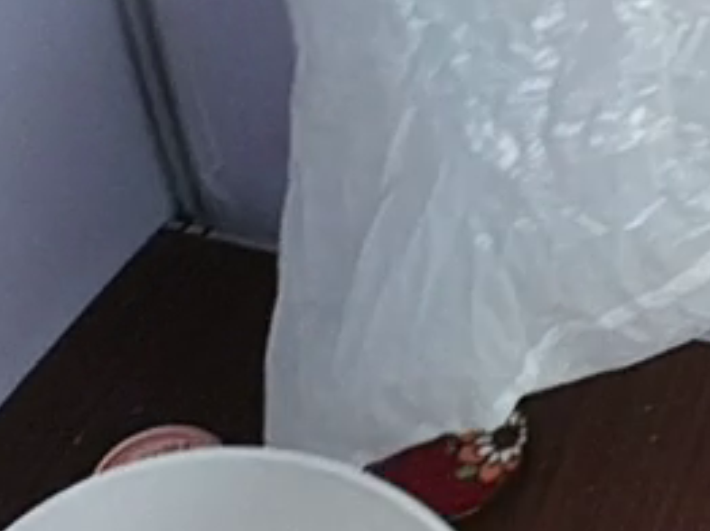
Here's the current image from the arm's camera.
nearest pick (the surface at (x=518, y=461), the surface at (x=673, y=161))	The surface at (x=673, y=161)
distance camera to the surface at (x=131, y=470)	35.4 centimeters
lens-to-surface at (x=535, y=190) distance	28.7 centimeters
the surface at (x=567, y=123) depth value	27.6 centimeters
camera range to the surface at (x=307, y=326)	37.2 centimeters
distance camera to the surface at (x=573, y=39)	26.8 centimeters
distance the surface at (x=535, y=190) to the surface at (x=673, y=161)	4.5 centimeters
